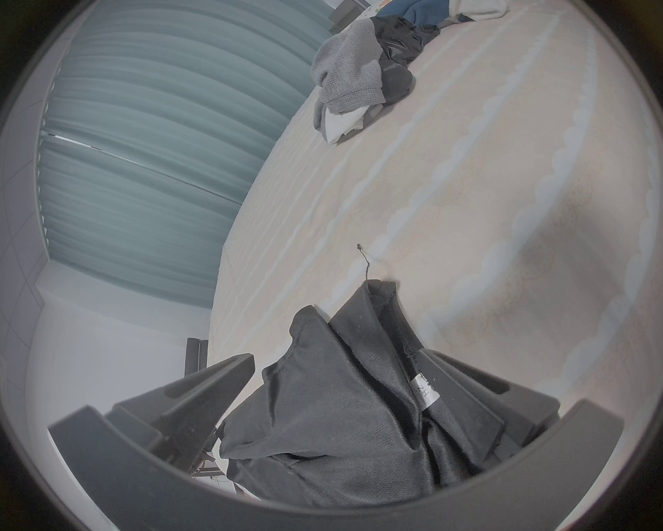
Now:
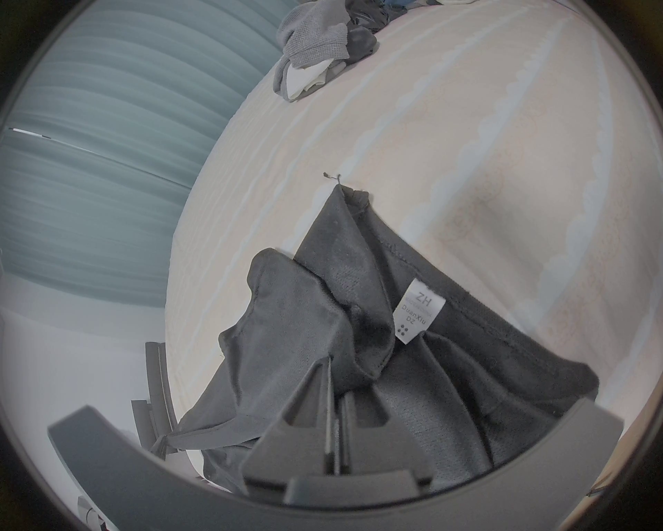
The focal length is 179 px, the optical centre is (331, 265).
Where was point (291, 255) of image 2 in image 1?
[327, 318]
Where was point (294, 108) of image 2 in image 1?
[334, 153]
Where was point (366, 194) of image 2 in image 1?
[392, 284]
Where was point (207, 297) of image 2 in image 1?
[252, 323]
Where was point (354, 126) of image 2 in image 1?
[390, 196]
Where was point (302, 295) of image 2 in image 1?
[333, 358]
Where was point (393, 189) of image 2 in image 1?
[418, 283]
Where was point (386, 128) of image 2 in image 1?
[420, 207]
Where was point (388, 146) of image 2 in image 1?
[420, 231]
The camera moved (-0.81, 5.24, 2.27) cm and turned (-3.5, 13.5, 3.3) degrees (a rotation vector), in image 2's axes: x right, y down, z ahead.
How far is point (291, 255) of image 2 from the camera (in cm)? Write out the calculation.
Match in image 1: (327, 318)
Lens distortion: small
With the camera's turn undone = (327, 318) rotated by (3.5, -13.5, -3.3) degrees = (287, 309)
Disparity in y = 309 - 255 = 54 px
Pixels from centre = 309 - 265 = 44 px
Depth = (focal length × move down - pixels from centre × move ahead) / disparity = (179 × 5.24 - 44 × 2.27) / 54 = (937.96 - 99.88) / 54 = 838.08 / 54 = 15.5 cm
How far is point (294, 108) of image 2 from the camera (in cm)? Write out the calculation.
Match in image 1: (334, 153)
Lens distortion: too large to triangulate
Depth ≈ 23.1 cm
